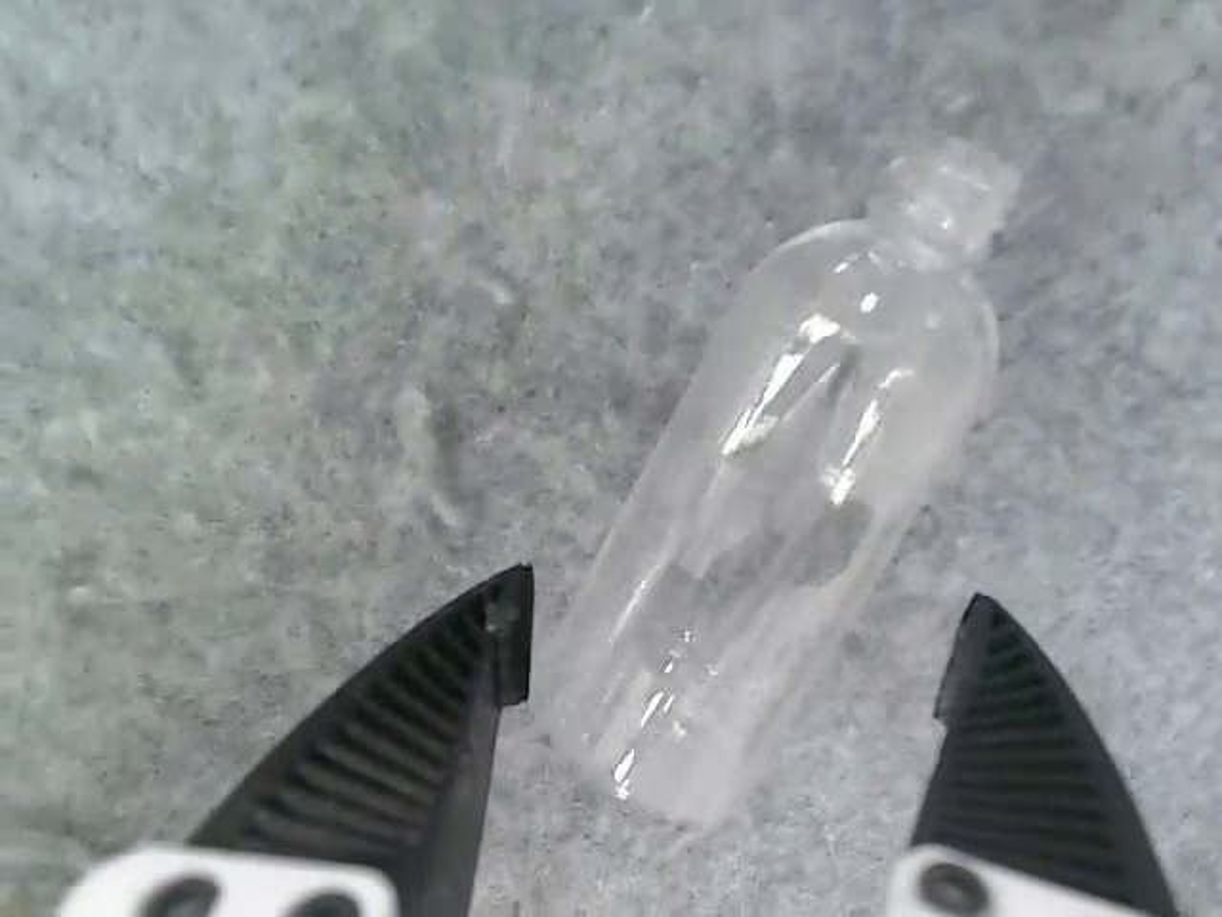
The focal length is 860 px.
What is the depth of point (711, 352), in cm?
15.8
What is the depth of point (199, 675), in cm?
16.3
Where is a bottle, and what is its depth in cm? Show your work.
Position in the image: (837, 392)
Opposite edges: (598, 781), (980, 151)
Apparent size = sqrt((980 - 598)^2 + (781 - 151)^2) = 737 px
Physical size: about 14.4 cm
Depth = focal length * physical size / apparent size = 860 * 14.4 / 737 = 16.8 cm
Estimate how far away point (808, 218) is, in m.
0.15
